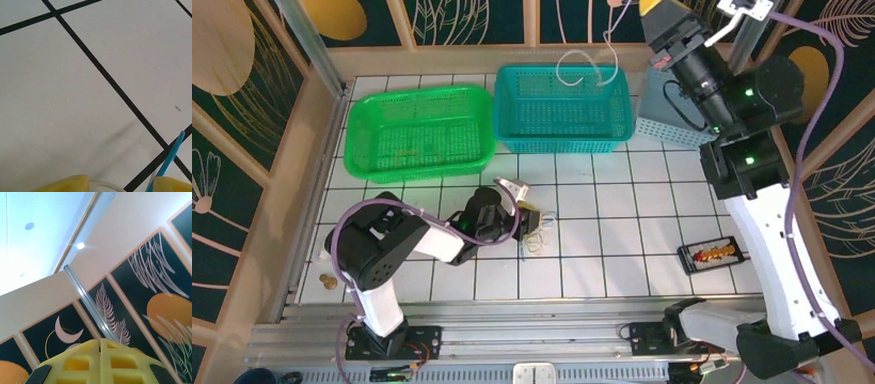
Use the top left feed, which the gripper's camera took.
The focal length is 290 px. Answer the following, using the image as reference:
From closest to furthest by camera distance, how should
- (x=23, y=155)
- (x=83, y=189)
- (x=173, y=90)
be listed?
(x=83, y=189) < (x=23, y=155) < (x=173, y=90)

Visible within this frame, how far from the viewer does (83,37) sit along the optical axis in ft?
0.55

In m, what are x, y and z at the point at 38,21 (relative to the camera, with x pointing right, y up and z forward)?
(-0.031, 0.041, 0.161)

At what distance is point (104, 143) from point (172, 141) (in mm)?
39

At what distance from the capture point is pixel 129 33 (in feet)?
0.59

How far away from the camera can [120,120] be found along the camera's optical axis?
148 mm

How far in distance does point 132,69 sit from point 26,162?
0.263 ft

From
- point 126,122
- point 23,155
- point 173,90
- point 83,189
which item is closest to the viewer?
point 83,189

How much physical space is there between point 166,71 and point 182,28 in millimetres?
46

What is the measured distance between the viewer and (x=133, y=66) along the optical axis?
16.9 centimetres

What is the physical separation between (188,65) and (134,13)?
0.05m

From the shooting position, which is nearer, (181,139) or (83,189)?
(83,189)

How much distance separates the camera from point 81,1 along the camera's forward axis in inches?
7.11

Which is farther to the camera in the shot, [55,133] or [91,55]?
[91,55]

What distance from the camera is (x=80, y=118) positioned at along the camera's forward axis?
142mm

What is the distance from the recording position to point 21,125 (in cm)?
13.0

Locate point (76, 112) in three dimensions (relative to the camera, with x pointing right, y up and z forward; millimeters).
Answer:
(-9, -8, 142)

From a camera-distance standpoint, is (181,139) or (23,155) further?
(181,139)

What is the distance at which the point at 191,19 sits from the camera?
21.2cm

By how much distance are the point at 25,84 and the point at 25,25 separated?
36 millimetres

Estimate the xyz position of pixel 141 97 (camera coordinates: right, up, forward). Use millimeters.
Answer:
(25, -1, 160)

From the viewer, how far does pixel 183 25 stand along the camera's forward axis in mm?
205

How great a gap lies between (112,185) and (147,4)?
131 mm
